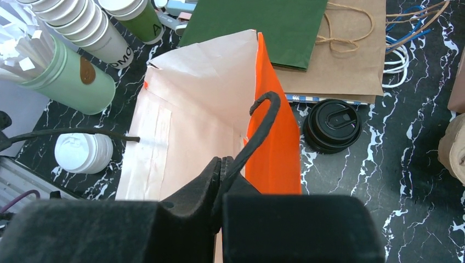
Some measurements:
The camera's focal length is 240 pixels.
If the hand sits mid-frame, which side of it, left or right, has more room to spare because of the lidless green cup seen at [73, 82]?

right

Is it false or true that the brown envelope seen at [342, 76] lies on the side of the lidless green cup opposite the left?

true

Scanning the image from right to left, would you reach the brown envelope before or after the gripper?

before

